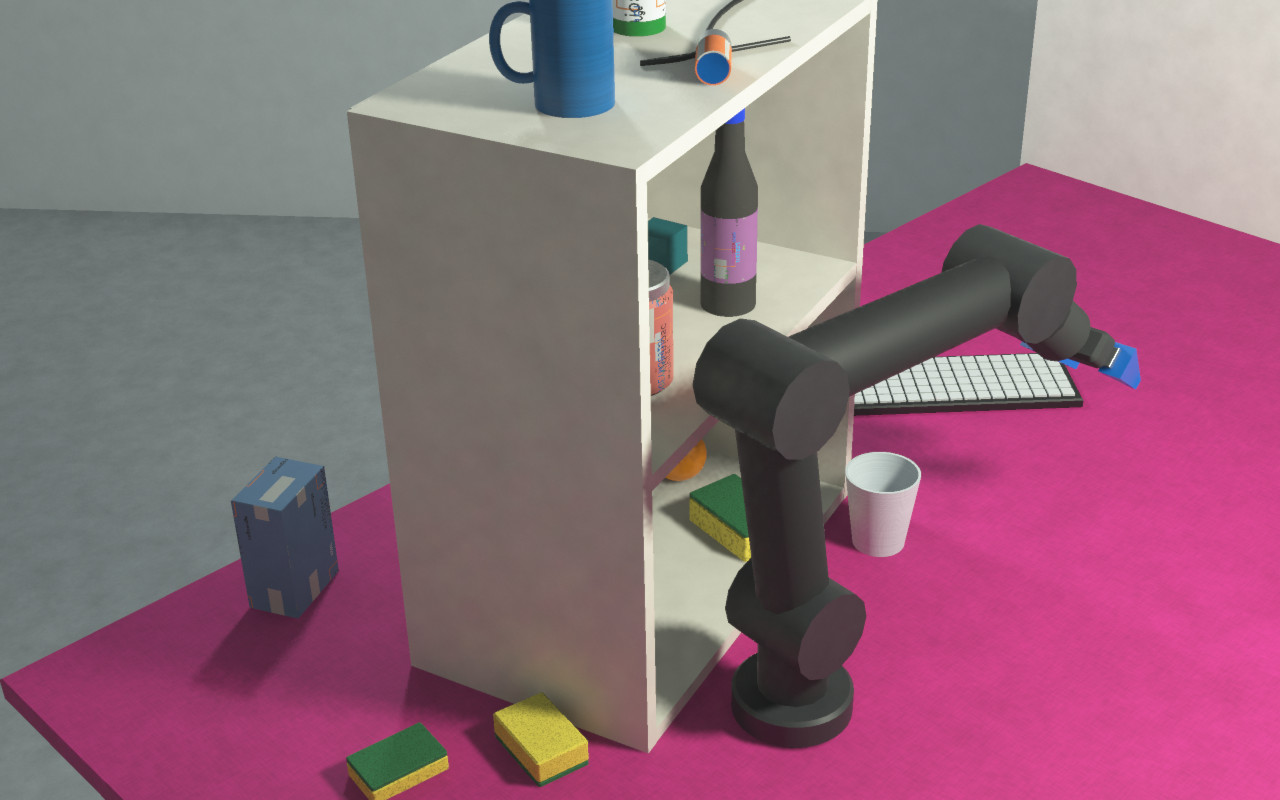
The distance from the camera to the mug at 564,55 is 1.4 m.
In camera coordinates, the box at 285,536 has a depth of 1.8 m.
From the lens, pixel 915,375 is about 2.3 m away.
Of pixel 244,542 and the battery at 713,57, the one farther from the camera is pixel 244,542.
Of pixel 818,662 and pixel 88,281, the one sitting further away is pixel 88,281.
The distance of the mug at 564,55 from the box at 285,536 is about 0.7 m.
The camera sees pixel 772,94 at a depth of 1.8 m.
From the viewpoint of this photo, pixel 117,478 is 3.7 m away.
